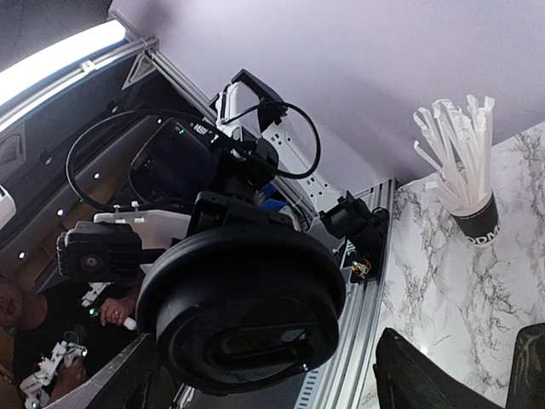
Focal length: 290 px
Question: What's the horizontal offset of the cup from the tool tip in this view?
A) 12.3 in right B) 12.3 in left
Answer: A

Question: please estimate depth for the cup
A) 8.9 in B) 5.6 in C) 13.9 in
Answer: C

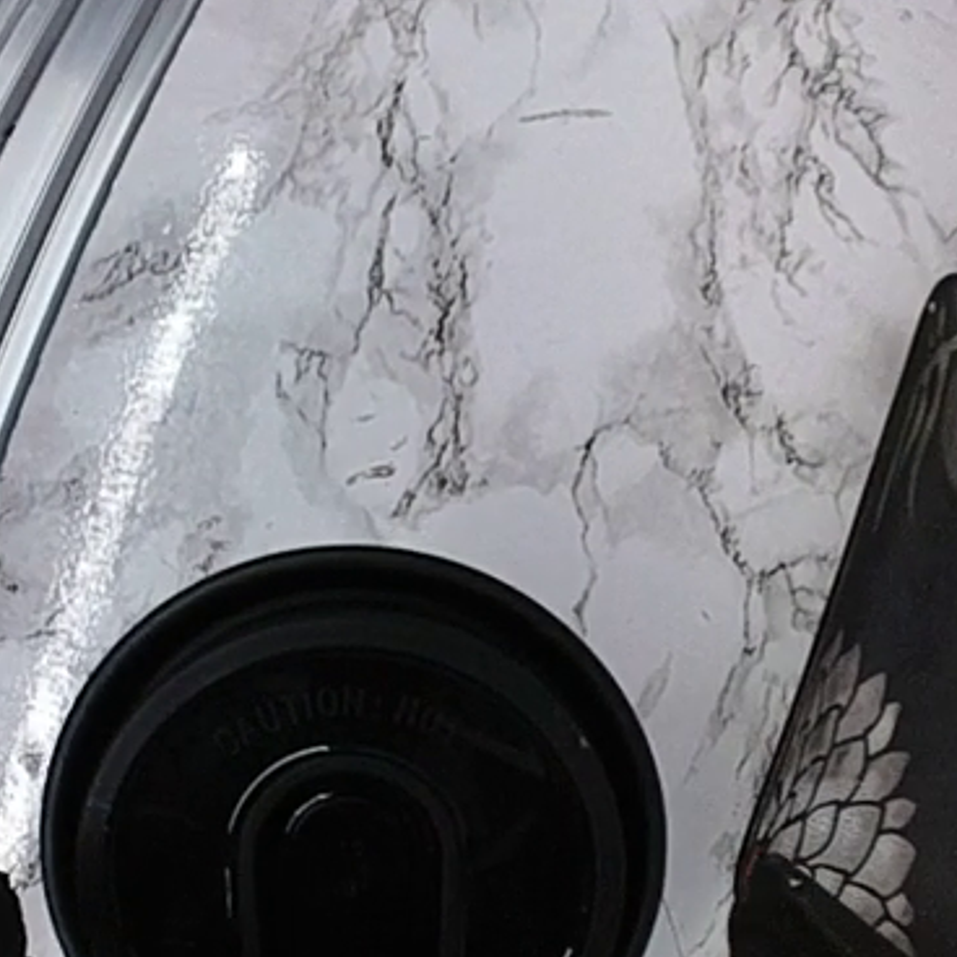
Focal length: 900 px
Question: please estimate depth for the round black lid
A) 2.2 in B) 1.2 in C) 4.2 in
Answer: C

